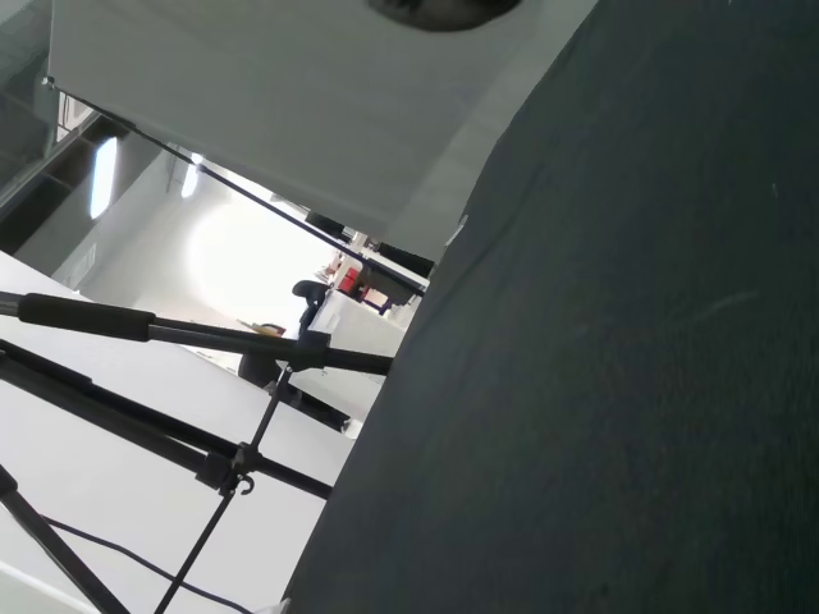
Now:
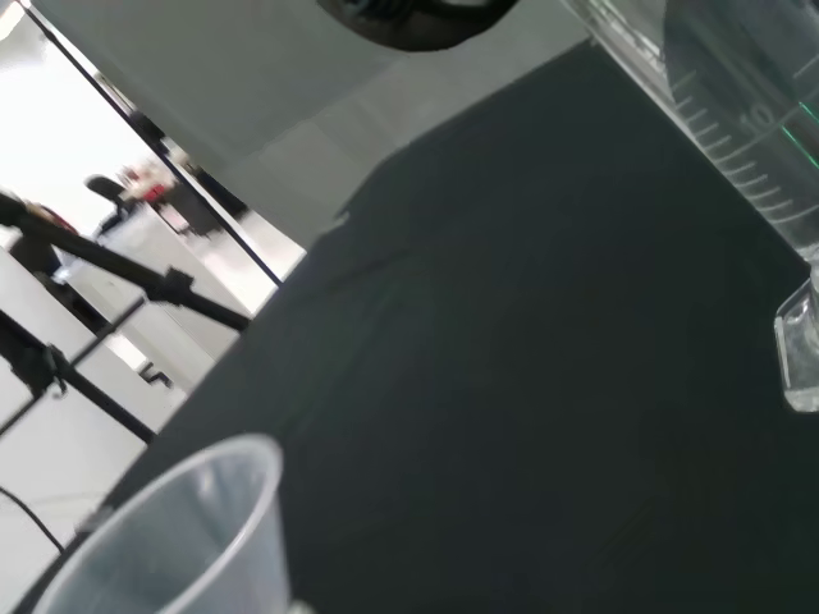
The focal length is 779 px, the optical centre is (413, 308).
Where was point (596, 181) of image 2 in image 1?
[686, 38]
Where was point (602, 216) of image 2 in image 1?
[696, 71]
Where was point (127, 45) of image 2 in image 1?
[256, 149]
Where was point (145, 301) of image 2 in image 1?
[290, 373]
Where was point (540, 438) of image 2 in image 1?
[654, 377]
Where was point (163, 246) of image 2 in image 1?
[356, 322]
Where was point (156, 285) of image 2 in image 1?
[294, 354]
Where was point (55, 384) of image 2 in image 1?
[242, 481]
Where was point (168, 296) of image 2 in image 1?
[309, 362]
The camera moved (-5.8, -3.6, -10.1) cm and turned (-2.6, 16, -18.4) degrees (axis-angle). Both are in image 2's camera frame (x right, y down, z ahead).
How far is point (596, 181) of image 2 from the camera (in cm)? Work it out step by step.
Match in image 1: (686, 38)
Lens distortion: small
Corrected for the turn = (686, 38) rotated by (2.6, -16, 18.4) degrees = (535, 80)
Disparity in y = 80 - 181 = -101 px
Pixels from centre = 80 - 308 = -228 px
Depth = (focal length * move down - pixels from centre * move ahead) / disparity = (779 * (-3.6) - (-228) * (-10.1)) / (-101) = (-2804.4 - 2302.8) / (-101) = -5107.2 / (-101) = 50.6 cm
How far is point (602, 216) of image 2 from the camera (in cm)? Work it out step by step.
Match in image 1: (696, 71)
Lens distortion: small
Corrected for the turn = (696, 71) rotated by (2.6, -16, 18.4) degrees = (533, 113)
Disparity in y = 113 - 216 = -103 px
Pixels from centre = 113 - 308 = -195 px
Depth = (focal length * move down - pixels from centre * move ahead) / disparity = (779 * (-3.6) - (-195) * (-10.1)) / (-103) = (-2804.4 - 1969.5) / (-103) = -4773.9 / (-103) = 46.3 cm
